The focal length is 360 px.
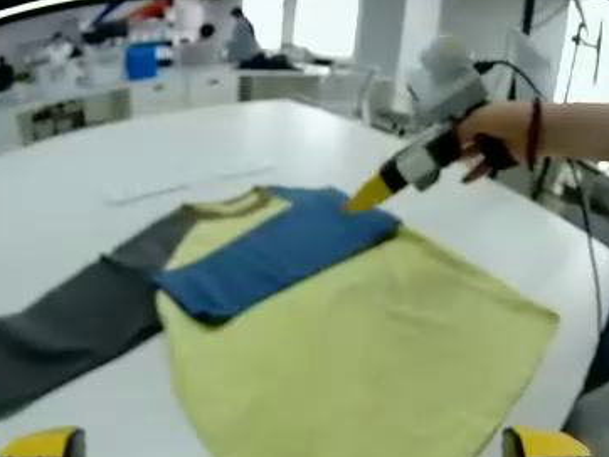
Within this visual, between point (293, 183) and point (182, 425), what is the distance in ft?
1.389

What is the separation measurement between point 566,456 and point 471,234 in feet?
1.487

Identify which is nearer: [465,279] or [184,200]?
[465,279]

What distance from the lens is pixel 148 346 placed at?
25.7 cm

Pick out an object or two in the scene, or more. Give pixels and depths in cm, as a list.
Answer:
- blue sleeve [270,249]: 38.8 cm
- grey sleeve [51,338]: 23.9 cm
- yellow shirt [354,383]: 24.6 cm

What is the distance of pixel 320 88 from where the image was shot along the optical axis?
2.726 m

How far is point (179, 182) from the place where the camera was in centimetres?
54.7

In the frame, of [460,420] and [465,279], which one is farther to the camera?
[465,279]

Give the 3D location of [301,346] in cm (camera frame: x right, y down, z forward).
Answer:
(-0.2, 9.4, 27.4)

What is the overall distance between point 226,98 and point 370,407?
259.6 centimetres

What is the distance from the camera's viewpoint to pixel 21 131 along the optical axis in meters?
1.656

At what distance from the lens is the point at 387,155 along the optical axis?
78.1cm

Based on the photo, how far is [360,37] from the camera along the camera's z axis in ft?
14.540

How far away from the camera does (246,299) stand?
1.029 feet

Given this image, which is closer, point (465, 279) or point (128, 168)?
point (465, 279)

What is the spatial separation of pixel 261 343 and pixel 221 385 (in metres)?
0.052

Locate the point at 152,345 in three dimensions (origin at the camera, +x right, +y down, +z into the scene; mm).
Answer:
(-123, 91, 259)

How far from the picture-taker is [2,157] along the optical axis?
0.717 metres
